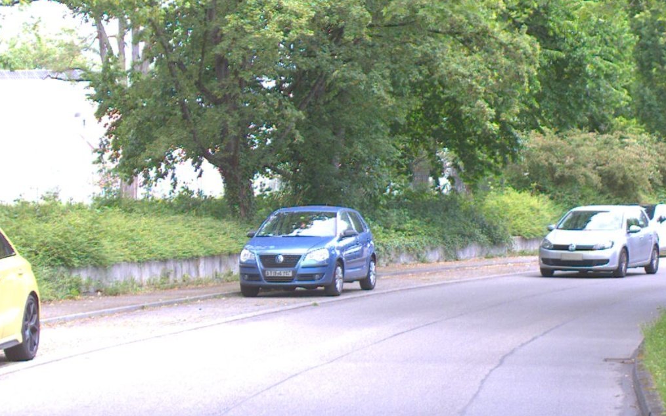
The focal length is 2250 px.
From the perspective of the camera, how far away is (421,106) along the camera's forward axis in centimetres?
4860

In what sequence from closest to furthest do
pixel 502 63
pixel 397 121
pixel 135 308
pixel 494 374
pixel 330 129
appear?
1. pixel 494 374
2. pixel 135 308
3. pixel 502 63
4. pixel 330 129
5. pixel 397 121

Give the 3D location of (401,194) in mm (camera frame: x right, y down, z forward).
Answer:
(1566, -315, 51605)

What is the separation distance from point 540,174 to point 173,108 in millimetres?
23096

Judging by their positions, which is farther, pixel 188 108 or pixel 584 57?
pixel 584 57

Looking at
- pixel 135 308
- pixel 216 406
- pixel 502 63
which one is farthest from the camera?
pixel 502 63

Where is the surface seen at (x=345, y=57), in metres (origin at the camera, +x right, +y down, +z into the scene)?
(0.26, -2.97, 44.90)

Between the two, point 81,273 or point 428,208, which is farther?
point 428,208

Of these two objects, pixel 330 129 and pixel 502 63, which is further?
pixel 330 129

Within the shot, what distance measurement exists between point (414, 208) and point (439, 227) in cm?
92

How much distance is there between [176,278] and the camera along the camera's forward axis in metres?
37.9

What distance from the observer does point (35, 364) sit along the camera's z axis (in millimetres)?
21199

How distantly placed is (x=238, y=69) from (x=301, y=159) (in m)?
3.56

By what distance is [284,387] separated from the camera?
19.3 metres

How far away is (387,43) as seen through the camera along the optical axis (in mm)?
45436

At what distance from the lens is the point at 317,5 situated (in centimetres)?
4073

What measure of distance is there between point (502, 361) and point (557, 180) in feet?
139

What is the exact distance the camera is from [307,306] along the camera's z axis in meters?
32.7

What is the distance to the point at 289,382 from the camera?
19.6 meters

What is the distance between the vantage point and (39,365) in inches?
836

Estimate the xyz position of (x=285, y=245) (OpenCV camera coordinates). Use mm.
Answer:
(-771, 610, 36672)

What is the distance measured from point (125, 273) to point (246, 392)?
1704 cm

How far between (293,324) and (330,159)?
62.4ft
